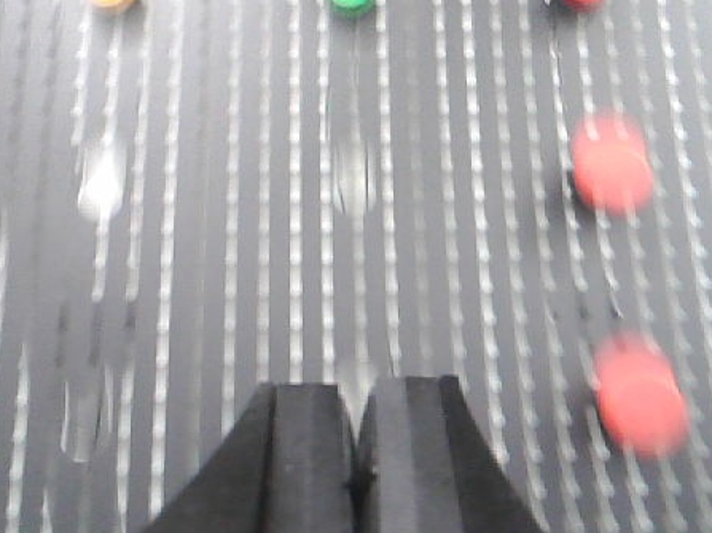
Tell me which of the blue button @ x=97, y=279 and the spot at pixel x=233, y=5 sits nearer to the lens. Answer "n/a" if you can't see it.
n/a
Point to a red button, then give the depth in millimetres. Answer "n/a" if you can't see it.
x=612, y=164, 372mm
